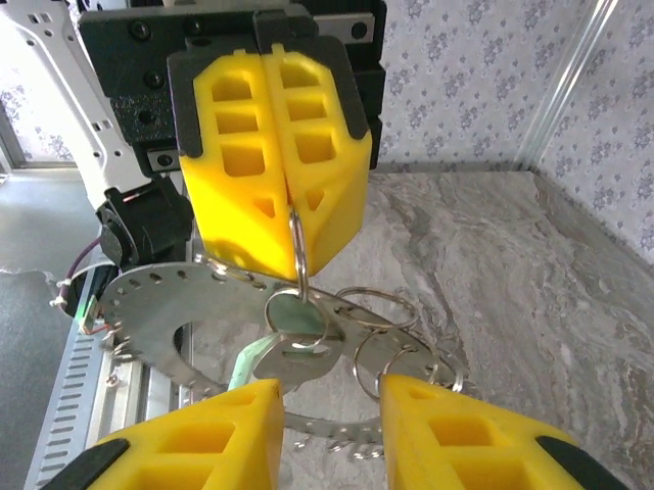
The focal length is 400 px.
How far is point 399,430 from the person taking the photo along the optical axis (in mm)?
73

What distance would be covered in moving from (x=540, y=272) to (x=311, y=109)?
0.61 metres

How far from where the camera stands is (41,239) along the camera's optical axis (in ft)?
1.77

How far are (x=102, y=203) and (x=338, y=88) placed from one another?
0.36 m

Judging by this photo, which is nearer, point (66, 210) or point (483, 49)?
point (66, 210)

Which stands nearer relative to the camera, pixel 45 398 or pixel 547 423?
pixel 45 398

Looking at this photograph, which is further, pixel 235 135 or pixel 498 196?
pixel 498 196

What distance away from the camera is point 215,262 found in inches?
4.47

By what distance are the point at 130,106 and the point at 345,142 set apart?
0.08 metres

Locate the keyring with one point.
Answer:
(301, 285)

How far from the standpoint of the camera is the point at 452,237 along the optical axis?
65.3 cm

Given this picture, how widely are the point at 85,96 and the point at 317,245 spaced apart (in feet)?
1.23

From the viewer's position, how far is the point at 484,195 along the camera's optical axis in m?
0.77

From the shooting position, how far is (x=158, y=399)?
1.292ft

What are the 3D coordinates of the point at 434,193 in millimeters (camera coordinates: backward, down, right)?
(-753, -98, 201)

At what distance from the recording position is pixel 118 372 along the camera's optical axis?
405 millimetres

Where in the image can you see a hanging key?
[291, 359]

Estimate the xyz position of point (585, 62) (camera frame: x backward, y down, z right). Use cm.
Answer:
(-76.4, -35.4, 49.6)

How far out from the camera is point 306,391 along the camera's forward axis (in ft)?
1.38
